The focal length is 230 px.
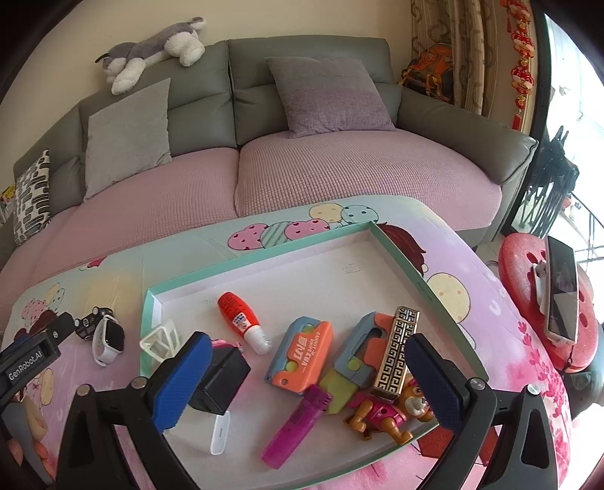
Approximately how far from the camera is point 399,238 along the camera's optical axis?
0.298 metres

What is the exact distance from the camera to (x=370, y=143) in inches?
23.66

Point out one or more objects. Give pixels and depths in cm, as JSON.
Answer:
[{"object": "tray", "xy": [261, 256], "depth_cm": 26.3}]

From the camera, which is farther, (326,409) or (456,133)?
(456,133)

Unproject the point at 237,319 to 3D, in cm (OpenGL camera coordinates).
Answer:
(-6.6, -5.1, -21.1)

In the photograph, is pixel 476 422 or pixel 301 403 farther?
pixel 301 403

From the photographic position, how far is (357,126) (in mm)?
695

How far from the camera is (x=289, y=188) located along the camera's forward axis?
45.1cm

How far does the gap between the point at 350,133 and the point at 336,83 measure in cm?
22.3

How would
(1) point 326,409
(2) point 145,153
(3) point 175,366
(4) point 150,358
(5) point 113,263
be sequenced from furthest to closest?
(2) point 145,153 > (5) point 113,263 > (4) point 150,358 > (1) point 326,409 > (3) point 175,366

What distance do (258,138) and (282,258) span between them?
2.268ft

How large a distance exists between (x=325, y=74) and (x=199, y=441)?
0.977 m

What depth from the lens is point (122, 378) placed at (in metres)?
0.182

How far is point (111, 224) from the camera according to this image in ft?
1.342

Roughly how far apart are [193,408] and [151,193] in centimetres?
55.1

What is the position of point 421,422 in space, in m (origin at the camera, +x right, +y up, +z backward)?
(0.099, -0.134, -0.147)

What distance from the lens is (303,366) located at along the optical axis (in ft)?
0.576

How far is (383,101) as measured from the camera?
80.9cm
